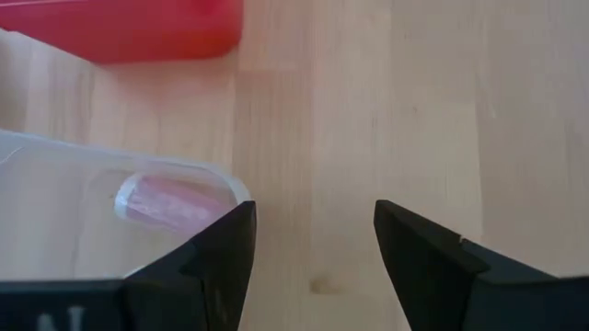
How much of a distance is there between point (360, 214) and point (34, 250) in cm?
19.9

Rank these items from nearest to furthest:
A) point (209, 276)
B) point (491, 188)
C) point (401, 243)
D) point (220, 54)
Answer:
1. point (209, 276)
2. point (401, 243)
3. point (491, 188)
4. point (220, 54)

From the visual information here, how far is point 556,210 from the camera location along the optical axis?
6.17 inches

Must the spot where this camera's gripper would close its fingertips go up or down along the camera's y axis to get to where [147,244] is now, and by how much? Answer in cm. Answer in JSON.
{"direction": "down", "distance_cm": 2.8}

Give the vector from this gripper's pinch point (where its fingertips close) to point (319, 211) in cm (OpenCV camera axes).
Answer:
(0.3, 0.8, 5.9)

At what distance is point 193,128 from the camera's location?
0.181 m

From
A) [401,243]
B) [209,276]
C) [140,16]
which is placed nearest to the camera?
[209,276]

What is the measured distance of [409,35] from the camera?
177 millimetres

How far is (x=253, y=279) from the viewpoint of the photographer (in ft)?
0.545

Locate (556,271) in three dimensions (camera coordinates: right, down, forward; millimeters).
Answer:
(136, 56, 153)

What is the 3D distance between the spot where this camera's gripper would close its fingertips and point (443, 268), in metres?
0.048

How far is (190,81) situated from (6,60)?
133 mm

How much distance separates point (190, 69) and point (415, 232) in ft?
0.544

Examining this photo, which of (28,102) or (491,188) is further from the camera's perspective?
(28,102)

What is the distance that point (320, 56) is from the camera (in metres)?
0.180

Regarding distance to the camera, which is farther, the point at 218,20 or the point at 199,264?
the point at 218,20

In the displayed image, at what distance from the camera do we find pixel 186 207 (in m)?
0.169

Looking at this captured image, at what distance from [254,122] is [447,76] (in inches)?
4.58

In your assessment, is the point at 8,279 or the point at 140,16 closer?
the point at 140,16

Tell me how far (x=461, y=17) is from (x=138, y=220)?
0.227m

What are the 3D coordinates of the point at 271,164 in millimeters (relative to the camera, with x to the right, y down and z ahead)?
(-14, -1, 174)

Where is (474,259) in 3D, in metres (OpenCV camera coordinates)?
(0.039, 0.020, 0.063)

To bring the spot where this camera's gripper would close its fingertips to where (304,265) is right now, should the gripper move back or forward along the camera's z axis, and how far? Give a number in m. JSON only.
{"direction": "forward", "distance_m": 0.056}

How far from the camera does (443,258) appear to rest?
68 mm

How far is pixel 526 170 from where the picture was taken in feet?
0.527

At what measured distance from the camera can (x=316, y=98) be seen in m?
0.177

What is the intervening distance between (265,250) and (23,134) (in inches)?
6.94
